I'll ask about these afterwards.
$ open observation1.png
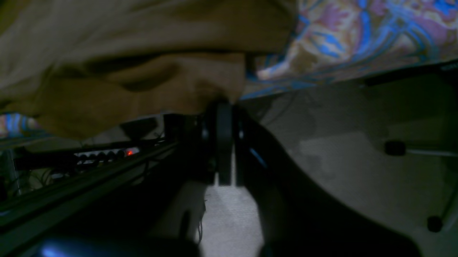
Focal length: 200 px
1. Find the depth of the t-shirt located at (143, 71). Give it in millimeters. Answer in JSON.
{"answer_mm": 120}
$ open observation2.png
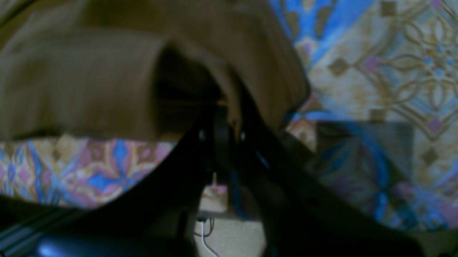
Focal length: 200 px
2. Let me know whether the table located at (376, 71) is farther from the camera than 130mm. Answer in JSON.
{"answer": false}
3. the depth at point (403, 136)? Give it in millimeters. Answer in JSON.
{"answer_mm": 102}
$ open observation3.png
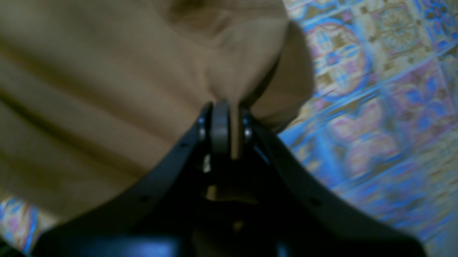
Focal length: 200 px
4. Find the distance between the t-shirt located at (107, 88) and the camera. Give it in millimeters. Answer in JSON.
{"answer_mm": 155}
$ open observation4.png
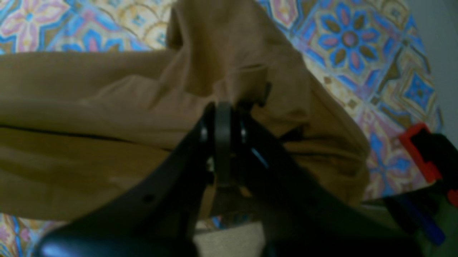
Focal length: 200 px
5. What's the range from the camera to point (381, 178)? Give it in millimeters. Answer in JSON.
{"answer_mm": 188}
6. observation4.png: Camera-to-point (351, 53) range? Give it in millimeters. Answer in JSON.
{"answer_mm": 201}
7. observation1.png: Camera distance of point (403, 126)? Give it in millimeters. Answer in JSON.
{"answer_mm": 907}
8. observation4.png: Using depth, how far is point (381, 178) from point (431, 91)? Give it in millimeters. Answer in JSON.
{"answer_mm": 111}
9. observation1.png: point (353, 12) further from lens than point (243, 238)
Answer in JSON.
{"answer": false}
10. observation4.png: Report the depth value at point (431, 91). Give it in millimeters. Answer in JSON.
{"answer_mm": 204}
